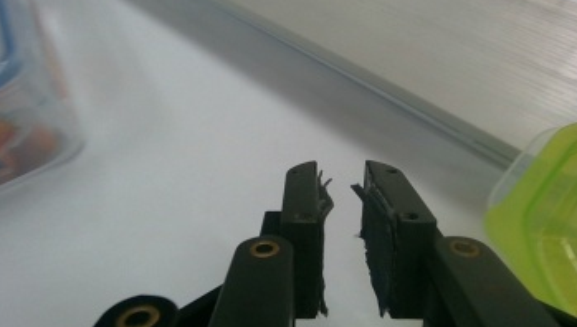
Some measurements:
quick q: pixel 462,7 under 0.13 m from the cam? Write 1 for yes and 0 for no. 0
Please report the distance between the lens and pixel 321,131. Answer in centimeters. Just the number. 21.6
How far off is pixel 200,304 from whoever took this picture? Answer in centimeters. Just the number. 6.8
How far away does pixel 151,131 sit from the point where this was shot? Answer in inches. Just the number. 9.0
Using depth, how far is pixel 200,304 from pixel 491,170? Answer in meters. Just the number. 0.178
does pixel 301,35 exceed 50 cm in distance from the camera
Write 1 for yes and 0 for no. 0
